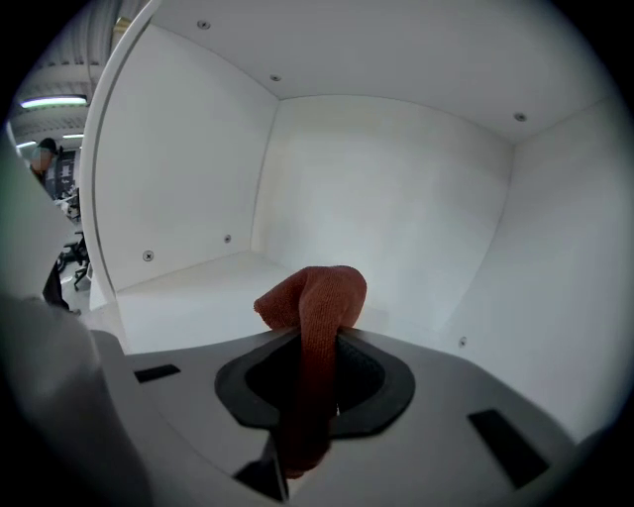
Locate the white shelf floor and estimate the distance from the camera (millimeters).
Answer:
(188, 292), 154 millimeters

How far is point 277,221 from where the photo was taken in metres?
0.25

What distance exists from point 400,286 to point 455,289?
8.2 cm

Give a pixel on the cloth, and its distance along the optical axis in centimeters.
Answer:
(320,307), 9.7 centimeters

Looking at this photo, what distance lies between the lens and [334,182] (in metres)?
0.20

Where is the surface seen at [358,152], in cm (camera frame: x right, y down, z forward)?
(5.3, -13.5, 18.1)

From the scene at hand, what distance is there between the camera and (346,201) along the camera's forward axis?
203 mm

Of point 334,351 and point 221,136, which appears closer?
point 334,351

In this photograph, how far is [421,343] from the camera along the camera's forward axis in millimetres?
172

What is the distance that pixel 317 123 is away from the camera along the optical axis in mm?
189

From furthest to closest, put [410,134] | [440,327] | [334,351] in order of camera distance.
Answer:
1. [440,327]
2. [410,134]
3. [334,351]

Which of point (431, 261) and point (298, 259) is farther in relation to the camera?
point (298, 259)

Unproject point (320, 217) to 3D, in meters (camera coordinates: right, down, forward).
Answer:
(0.001, -0.052, 0.223)

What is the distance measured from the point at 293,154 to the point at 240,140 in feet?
0.28

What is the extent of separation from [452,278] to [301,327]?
21.0cm

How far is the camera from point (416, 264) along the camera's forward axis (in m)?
0.18

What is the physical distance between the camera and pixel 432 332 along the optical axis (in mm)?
188

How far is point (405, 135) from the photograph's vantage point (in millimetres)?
151

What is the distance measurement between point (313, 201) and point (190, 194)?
0.17 m
